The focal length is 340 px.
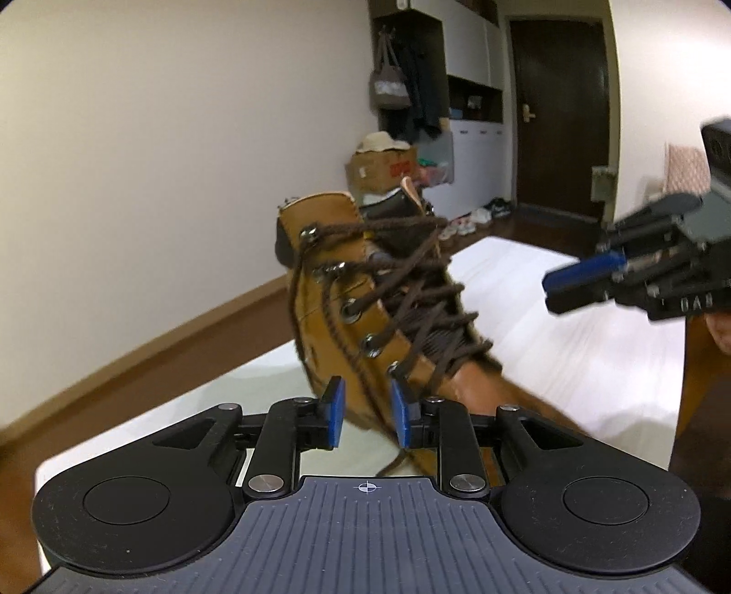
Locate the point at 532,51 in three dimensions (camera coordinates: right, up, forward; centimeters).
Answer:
(157.1, 236.8, 231.3)

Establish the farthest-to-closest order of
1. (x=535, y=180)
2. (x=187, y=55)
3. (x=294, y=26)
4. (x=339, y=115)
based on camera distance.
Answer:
(x=535, y=180)
(x=339, y=115)
(x=294, y=26)
(x=187, y=55)

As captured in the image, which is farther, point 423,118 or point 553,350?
point 423,118

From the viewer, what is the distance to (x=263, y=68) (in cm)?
137.8

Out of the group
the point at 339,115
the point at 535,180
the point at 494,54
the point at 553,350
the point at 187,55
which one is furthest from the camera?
the point at 535,180

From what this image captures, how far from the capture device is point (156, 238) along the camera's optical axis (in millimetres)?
1336

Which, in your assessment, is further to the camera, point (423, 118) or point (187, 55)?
point (423, 118)

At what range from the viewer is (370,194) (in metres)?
1.998

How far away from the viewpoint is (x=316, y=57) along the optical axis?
5.086 feet

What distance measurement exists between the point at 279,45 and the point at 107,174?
42.13 inches

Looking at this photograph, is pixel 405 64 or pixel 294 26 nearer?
pixel 294 26

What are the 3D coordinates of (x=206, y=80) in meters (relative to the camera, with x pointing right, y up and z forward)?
(-0.739, 1.021, 1.211)

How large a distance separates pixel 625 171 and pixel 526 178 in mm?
1810

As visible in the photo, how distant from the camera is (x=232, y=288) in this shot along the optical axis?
1730 mm

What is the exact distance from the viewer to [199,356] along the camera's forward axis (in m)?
1.476

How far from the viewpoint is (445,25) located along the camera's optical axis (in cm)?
174.2

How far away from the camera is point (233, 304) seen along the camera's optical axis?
1.749 m

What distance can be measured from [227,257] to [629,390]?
5.662 ft

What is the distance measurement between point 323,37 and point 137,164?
124.0cm

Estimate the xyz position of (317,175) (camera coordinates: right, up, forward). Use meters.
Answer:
(-0.280, 0.726, 1.870)

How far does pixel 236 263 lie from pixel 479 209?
1.862m

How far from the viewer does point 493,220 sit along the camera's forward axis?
2527 mm

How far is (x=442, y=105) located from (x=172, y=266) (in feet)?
6.430
